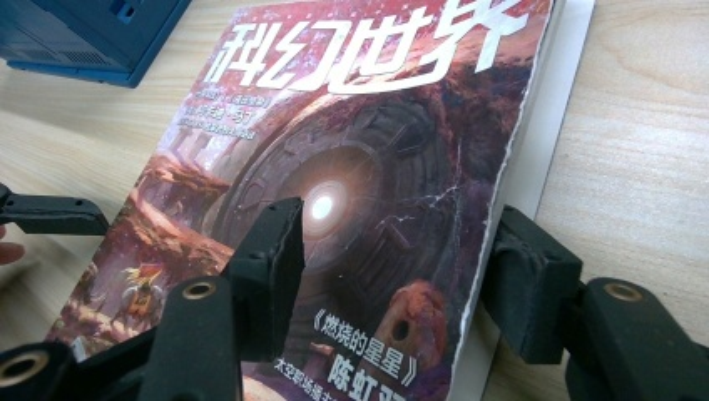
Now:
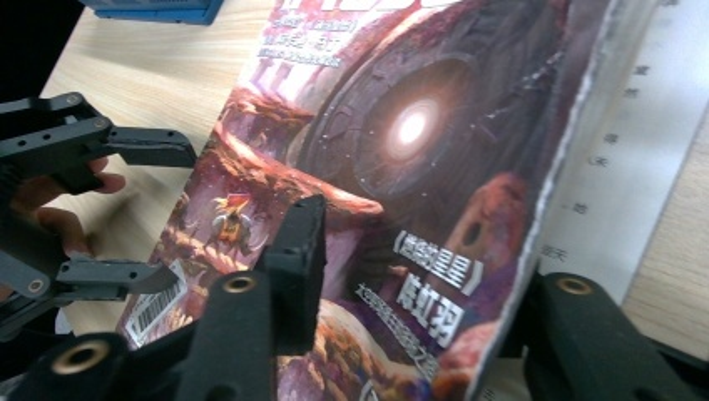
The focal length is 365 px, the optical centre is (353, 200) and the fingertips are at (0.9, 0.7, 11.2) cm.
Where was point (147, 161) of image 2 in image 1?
[51, 230]
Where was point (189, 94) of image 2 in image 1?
[107, 156]
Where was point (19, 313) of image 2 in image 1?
out of view
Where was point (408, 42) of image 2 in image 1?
[317, 123]
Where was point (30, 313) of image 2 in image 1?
out of view
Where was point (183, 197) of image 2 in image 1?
[90, 268]
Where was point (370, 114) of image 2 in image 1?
[282, 187]
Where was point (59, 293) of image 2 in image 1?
out of view
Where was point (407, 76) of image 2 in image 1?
[316, 154]
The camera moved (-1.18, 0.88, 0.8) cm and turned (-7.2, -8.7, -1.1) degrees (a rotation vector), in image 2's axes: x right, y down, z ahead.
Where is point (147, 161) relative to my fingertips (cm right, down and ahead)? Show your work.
Same point in image 1: (51, 230)
Lens distortion: small
Corrected for the turn = (51, 230) rotated by (7.2, 8.7, 1.1) degrees = (135, 179)
Shift in y = 179 - 161 = 18 px
Pixels from centre = 179 - 200 = -21 px
Depth = (focal length × move down - pixels from centre × move ahead) / shift = (365 × 0.88 - (-21) × 0.8) / 18 = (321.2 - (-16.8)) / 18 = 338 / 18 = 18.8 cm
Right of the camera = (x - centre x) × depth / focal length = (147 - 353) × 18.8 / 365 = -10.6 cm
Down from the camera = (y - centre y) × depth / focal length = (161 - 200) × 18.8 / 365 = -2.0 cm
Offset = (right, down, depth) - fingertips = (-10.6, -2.0, 18.8) - (0.9, 0.7, 11.2) = (-11.5, -2.7, 7.6) cm
Would closing now pinch that exact spot? no
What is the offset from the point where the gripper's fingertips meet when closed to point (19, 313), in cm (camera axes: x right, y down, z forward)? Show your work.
Same point in image 1: out of view, so can't triangulate
Depth ≈ 14.8 cm
Right of the camera ≈ -13.7 cm
Down from the camera ≈ 4.6 cm
Offset = (right, down, depth) - fingertips = (-13.7, 4.6, 14.8) - (0.9, 0.7, 11.2) = (-14.6, 3.9, 3.6) cm
Would closing now pinch that exact spot? no
